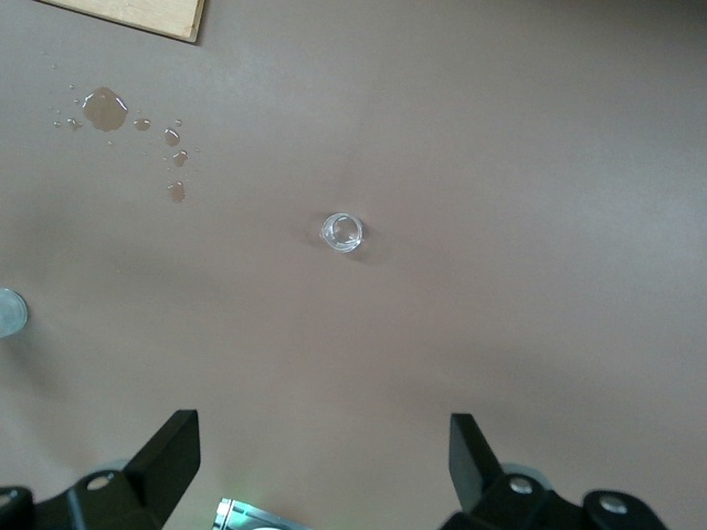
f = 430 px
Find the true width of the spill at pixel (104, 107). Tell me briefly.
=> That'd be about 5 cm.
